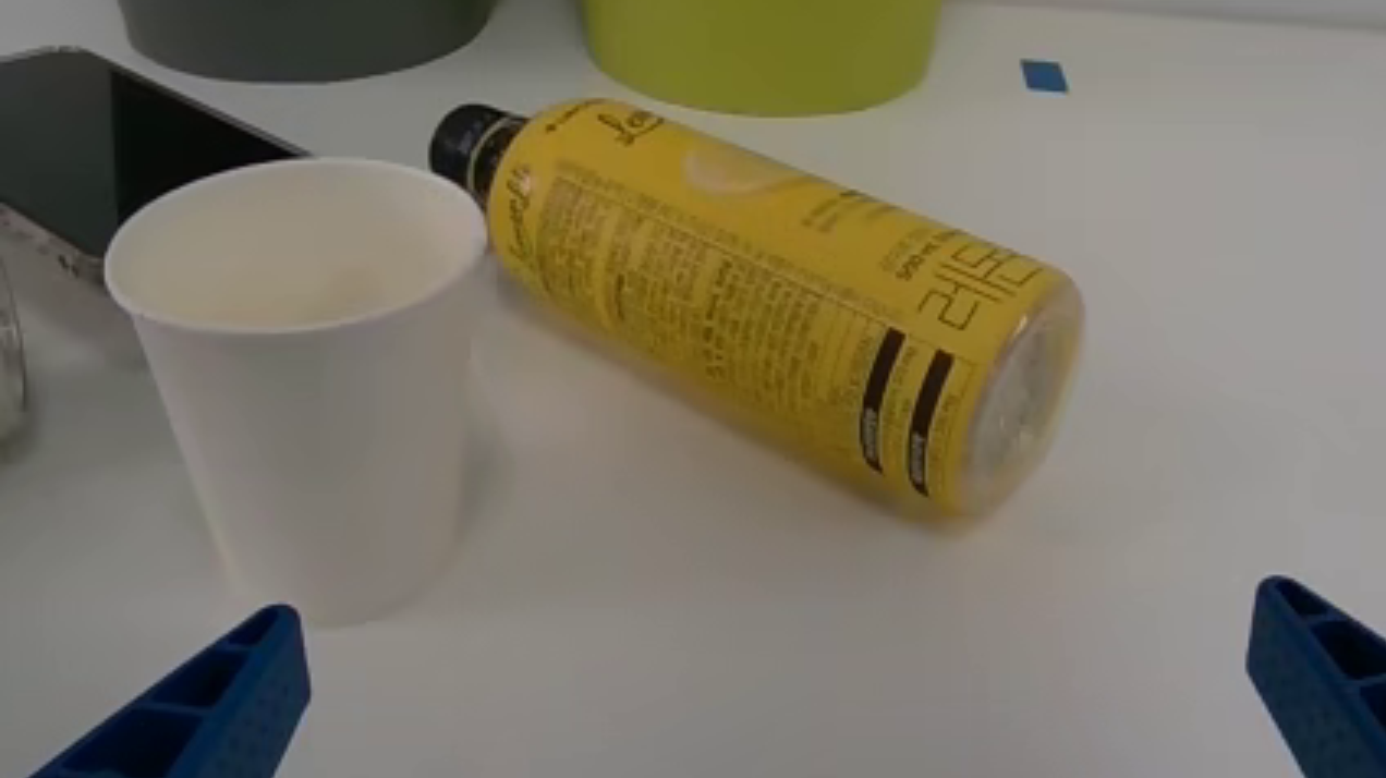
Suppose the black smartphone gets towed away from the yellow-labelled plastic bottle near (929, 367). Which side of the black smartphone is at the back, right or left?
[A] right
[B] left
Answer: [A] right
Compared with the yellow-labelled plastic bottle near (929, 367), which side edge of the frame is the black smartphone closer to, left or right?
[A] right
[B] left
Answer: [B] left
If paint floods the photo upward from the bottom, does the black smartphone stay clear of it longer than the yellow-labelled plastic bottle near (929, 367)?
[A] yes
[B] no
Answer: [A] yes
